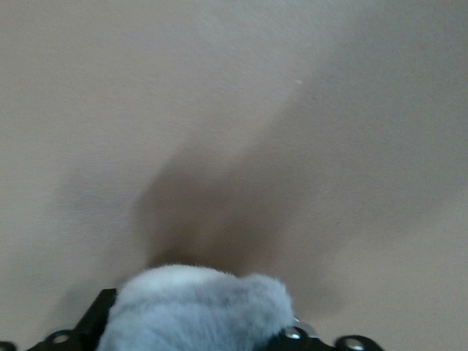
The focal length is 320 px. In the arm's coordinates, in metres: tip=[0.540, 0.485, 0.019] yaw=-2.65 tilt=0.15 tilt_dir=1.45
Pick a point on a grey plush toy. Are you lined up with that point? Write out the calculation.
Grey plush toy: pixel (184, 322)
Going straight down, the gripper lands at: (188, 287)
Gap right in the picture: about 0.006 m
Gap up in the picture: about 0.018 m, ignoring height (the point only appears below the landing spot because of the viewpoint)
Picture right, in the arm's axes = (cos(yaw), sin(yaw)) = (cos(-2.65), sin(-2.65)) = (-0.882, -0.472)
Picture up, in the arm's axes = (-sin(yaw), cos(yaw)) = (0.472, -0.882)
Move = gap right * picture right + gap up * picture up = 0.006 * (-0.882, -0.472) + 0.018 * (0.472, -0.882) = (0.003, -0.019) m
New position = tip + move = (0.540, 0.485) + (0.003, -0.019) = (0.543, 0.466) m
Length of the move = sqrt(0.003^2 + (-0.019)^2) = 0.019 m
Lined up (within 0.02 m)? 0.019 < 0.02, so yes
